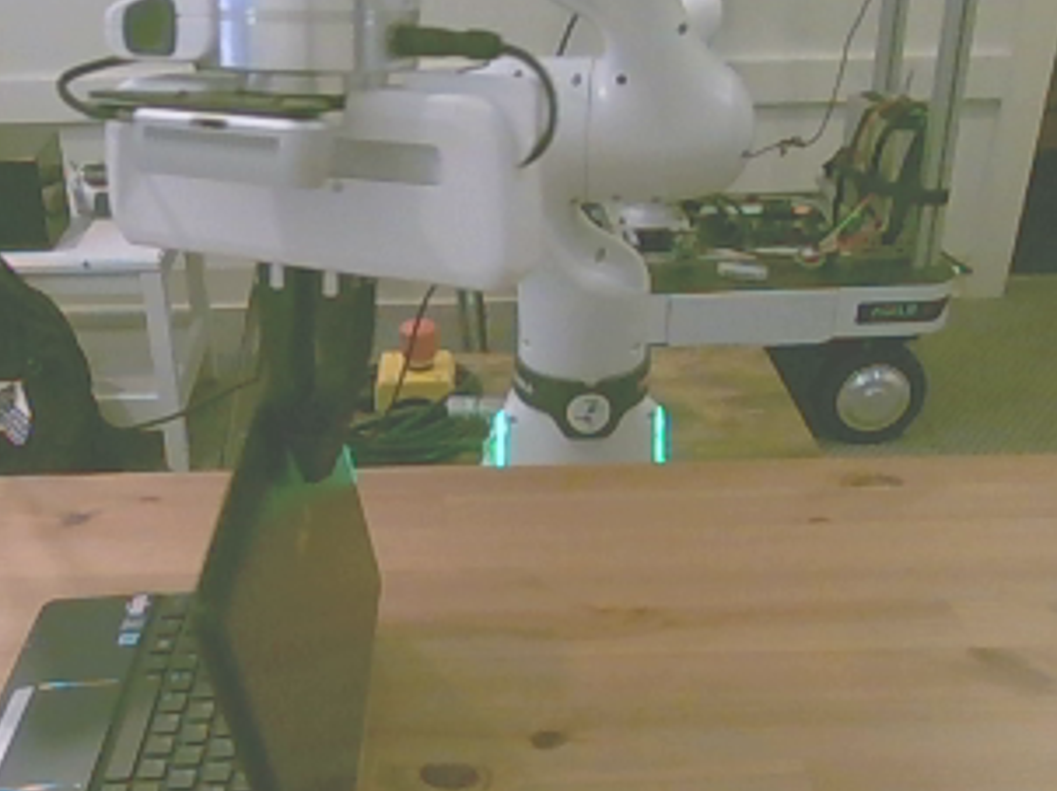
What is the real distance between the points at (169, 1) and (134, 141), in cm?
6.8
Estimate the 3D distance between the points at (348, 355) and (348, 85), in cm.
11.2
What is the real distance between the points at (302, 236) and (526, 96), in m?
0.110
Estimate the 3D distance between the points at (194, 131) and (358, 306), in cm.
10.2
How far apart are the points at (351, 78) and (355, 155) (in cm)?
2.9
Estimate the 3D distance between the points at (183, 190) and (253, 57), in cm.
8.5
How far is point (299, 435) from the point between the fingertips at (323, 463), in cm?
2.0
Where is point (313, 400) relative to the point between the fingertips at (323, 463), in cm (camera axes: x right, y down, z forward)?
-0.4, -2.6, -2.4
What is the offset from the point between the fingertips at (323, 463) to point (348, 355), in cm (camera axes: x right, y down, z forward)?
1.2, -4.4, -3.7
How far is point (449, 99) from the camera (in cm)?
51.6
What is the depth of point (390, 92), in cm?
52.8
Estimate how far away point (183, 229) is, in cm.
60.0
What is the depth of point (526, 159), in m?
0.525
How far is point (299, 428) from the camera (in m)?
0.615
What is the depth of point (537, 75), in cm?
51.1
